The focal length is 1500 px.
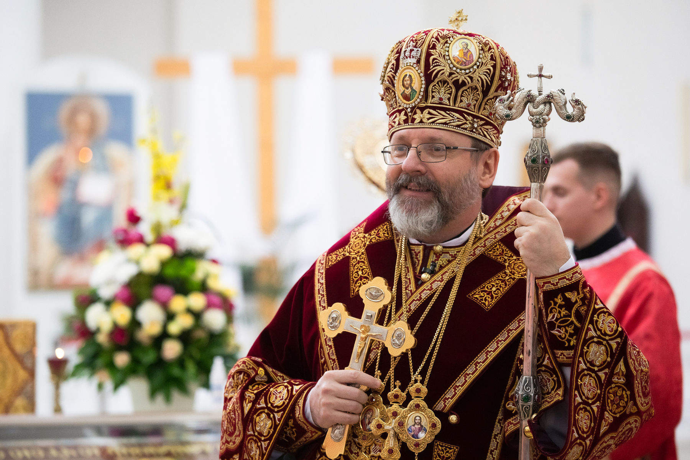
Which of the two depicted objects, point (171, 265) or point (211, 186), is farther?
point (211, 186)

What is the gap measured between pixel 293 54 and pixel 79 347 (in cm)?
1251

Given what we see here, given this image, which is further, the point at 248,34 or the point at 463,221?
the point at 248,34

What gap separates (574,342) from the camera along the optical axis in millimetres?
3830

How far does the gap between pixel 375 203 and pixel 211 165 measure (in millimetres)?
2571

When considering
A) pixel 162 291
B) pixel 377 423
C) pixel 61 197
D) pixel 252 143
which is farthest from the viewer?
pixel 252 143

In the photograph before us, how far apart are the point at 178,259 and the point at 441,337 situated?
3.22 meters

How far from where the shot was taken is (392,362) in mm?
4375

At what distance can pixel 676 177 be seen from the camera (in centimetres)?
1422

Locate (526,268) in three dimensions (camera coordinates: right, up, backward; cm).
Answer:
(49, -10, -403)

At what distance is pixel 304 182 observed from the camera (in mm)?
18266

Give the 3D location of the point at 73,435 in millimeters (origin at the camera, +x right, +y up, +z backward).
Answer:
(-1165, -879, -6430)

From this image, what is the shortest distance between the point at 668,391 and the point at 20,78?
36.5 feet

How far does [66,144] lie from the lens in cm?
1593

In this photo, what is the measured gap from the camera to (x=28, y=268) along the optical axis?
15953mm

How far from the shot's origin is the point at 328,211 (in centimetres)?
1775

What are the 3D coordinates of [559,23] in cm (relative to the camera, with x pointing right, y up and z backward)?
(236, 228, -1655)

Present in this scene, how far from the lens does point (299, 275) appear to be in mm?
16828

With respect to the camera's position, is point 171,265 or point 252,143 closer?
point 171,265

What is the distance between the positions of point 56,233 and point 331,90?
465cm

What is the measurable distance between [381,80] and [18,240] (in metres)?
11.6

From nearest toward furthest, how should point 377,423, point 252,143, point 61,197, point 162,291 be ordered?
point 377,423
point 162,291
point 61,197
point 252,143

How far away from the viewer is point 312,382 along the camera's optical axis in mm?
4367
